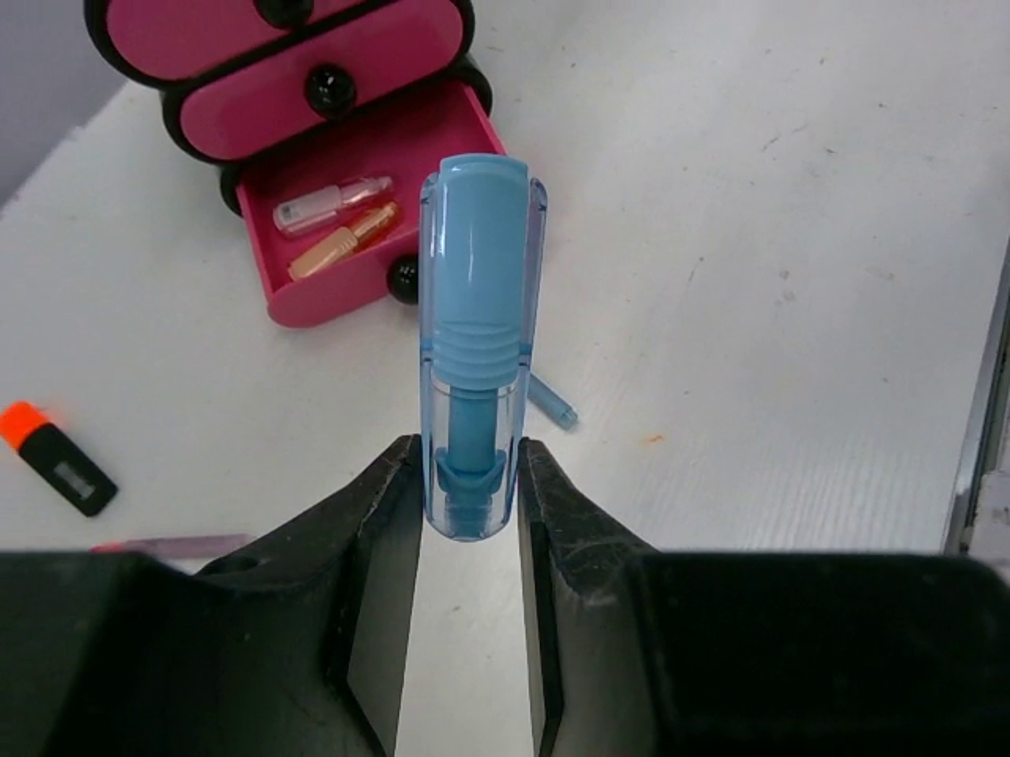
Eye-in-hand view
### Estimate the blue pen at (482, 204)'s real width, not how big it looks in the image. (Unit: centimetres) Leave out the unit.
2.5

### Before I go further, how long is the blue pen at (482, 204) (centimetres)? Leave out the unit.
8.6

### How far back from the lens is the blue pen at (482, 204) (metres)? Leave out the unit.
0.127

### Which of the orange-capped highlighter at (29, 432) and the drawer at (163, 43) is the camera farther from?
orange-capped highlighter

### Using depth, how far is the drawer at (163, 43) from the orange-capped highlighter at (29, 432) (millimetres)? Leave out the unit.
257

